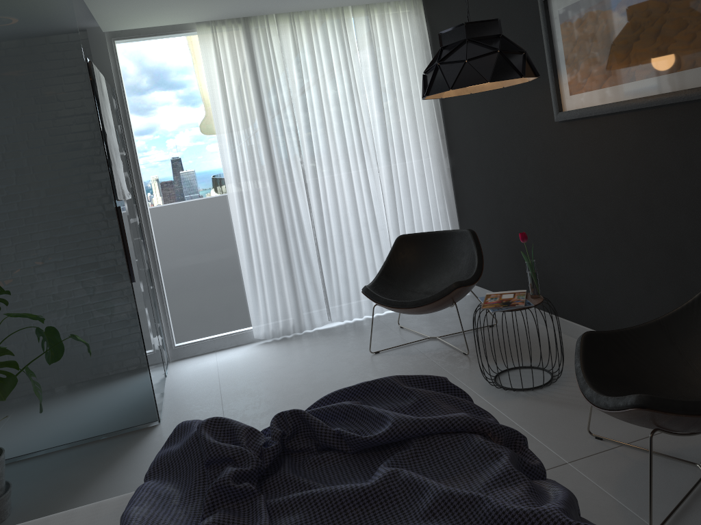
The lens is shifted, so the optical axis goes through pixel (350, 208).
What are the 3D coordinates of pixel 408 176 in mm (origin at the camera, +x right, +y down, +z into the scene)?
(478, -270, 5001)

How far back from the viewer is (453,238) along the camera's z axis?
4342 millimetres

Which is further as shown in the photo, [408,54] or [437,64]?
[408,54]

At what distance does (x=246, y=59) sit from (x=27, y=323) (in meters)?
2.43

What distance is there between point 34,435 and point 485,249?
3.25 metres

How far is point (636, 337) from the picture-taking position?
249 cm

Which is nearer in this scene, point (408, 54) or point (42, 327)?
point (42, 327)

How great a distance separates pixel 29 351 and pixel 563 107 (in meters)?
3.24

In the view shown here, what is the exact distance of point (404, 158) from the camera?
4.92 meters

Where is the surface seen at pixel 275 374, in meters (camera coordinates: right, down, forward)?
(-0.49, 1.09, 3.97)

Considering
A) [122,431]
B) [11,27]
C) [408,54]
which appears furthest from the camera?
[408,54]

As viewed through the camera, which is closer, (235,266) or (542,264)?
(542,264)

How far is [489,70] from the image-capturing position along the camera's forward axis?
2.84 m

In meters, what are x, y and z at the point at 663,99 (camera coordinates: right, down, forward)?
(1.38, -0.48, 2.66)

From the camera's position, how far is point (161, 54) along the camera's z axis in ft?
15.0

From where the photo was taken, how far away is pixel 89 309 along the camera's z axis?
335 centimetres

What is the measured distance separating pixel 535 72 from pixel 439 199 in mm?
2176

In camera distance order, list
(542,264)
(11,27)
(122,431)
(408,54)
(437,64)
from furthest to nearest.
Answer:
(408,54), (542,264), (122,431), (11,27), (437,64)

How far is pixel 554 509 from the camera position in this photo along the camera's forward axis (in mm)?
1213

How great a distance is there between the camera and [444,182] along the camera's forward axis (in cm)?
507

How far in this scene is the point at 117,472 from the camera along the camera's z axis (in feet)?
9.74

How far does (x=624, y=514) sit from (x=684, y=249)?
1255mm

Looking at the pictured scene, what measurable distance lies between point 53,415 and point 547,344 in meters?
2.88
